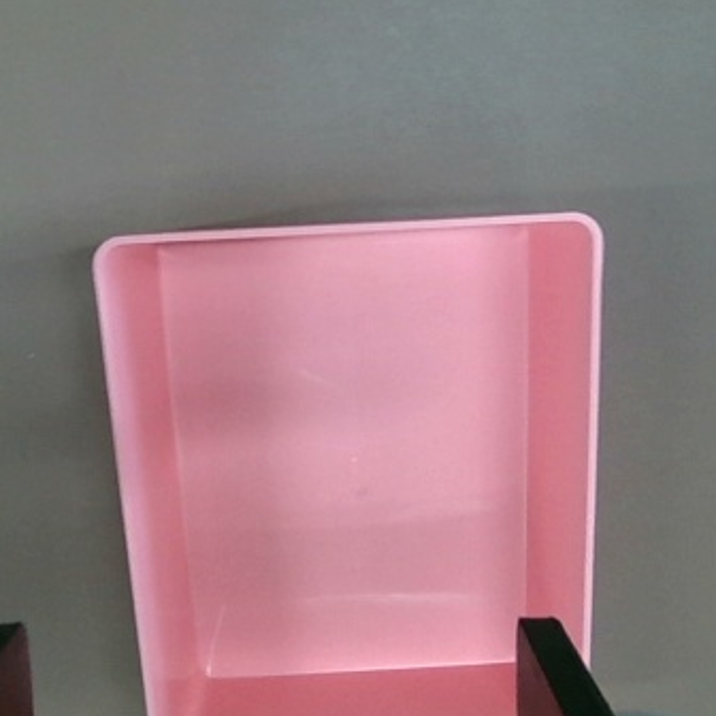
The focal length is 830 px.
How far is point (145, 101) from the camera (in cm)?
46.4
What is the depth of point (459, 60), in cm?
46.0
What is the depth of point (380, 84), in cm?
46.3
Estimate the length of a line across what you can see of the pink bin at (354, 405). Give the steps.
Real size ≈ 24.2 cm
Edges: (125, 521), (593, 498)
Size in pixels = √((593 - 125)² + (521 - 498)²) = 469 px
